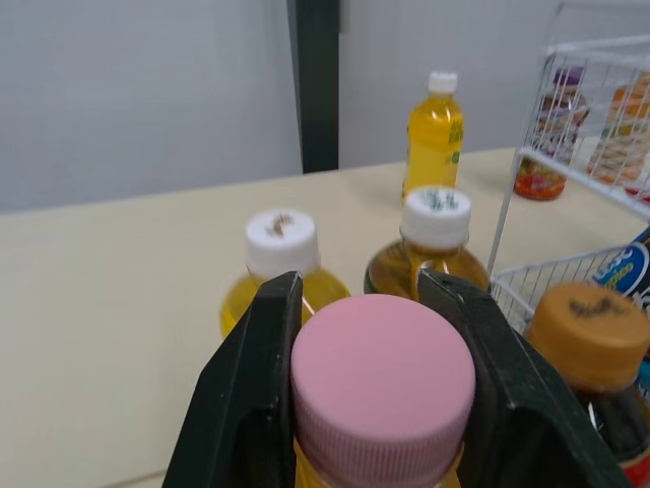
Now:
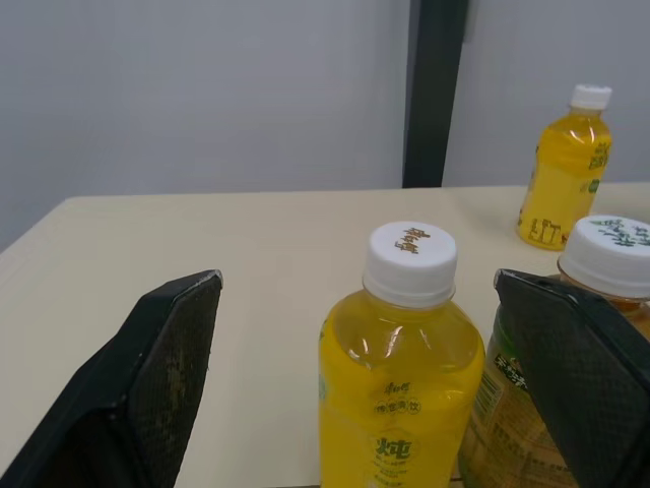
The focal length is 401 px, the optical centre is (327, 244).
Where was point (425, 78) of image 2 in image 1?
[308, 69]
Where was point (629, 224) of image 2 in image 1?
[443, 192]
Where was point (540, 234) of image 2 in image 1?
hidden
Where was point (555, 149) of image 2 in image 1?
[420, 129]
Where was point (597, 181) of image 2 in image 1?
[457, 153]
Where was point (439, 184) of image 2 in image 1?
[336, 167]
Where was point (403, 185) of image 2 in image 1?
[304, 171]
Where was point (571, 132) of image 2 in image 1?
[432, 113]
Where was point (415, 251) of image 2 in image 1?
[282, 234]
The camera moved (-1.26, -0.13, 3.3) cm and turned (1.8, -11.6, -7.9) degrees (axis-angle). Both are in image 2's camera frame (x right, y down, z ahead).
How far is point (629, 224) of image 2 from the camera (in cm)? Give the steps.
Match in image 1: (443, 192)
Lens distortion: small
Without the rotation = (443, 192) rotated by (-1.8, 11.6, 7.9) degrees = (543, 225)
Disparity in x = 543 - 629 = -86 px
Pixels from centre = 543 - 327 = 216 px
Depth = (focal length * move right - pixels from centre * move ahead) / disparity = (401 * (-1.26) - 216 * 3.3) / (-86) = (-505.26 - 712.8) / (-86) = -1218.06 / (-86) = 14.2 cm
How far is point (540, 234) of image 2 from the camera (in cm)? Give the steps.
Match in image 1: hidden, so can't triangulate
Depth ≈ 41.1 cm
